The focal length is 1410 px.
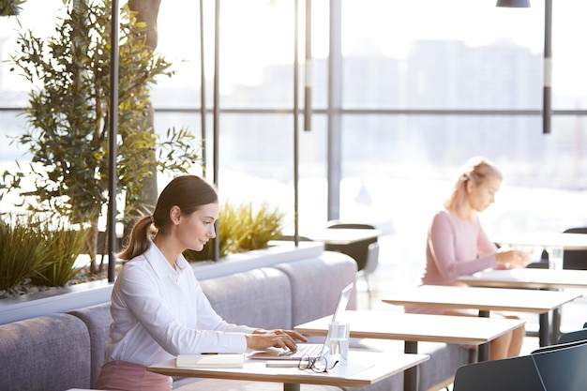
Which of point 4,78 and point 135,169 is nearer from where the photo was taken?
point 135,169

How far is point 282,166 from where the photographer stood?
1434 cm

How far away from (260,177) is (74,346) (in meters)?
9.22

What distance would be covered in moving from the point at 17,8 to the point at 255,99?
815cm

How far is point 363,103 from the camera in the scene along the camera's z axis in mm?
14137

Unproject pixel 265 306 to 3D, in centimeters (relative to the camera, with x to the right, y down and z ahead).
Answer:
(-14, 57, 719)

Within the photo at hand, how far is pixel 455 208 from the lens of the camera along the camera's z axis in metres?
8.20

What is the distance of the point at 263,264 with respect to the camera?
793 centimetres

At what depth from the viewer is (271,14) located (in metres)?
12.2

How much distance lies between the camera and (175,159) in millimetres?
7418

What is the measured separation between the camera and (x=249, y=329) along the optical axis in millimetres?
5096

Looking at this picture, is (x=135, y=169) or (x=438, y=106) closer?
(x=135, y=169)

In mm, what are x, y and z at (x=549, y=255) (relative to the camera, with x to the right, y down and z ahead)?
(1753, 410, 9610)

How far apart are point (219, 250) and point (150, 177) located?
0.58m

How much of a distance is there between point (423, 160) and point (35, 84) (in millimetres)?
7785

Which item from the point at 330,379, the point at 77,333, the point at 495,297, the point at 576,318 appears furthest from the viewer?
the point at 576,318

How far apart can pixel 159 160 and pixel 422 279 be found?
5.83 ft

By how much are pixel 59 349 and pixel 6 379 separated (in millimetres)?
382

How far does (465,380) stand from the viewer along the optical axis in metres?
4.39

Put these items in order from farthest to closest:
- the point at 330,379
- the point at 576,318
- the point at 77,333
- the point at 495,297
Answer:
the point at 576,318
the point at 495,297
the point at 77,333
the point at 330,379

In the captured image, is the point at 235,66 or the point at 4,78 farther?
the point at 235,66

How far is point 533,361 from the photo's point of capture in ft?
14.1

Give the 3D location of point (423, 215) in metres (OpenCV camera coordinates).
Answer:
(1.31, 0.20, 14.14)
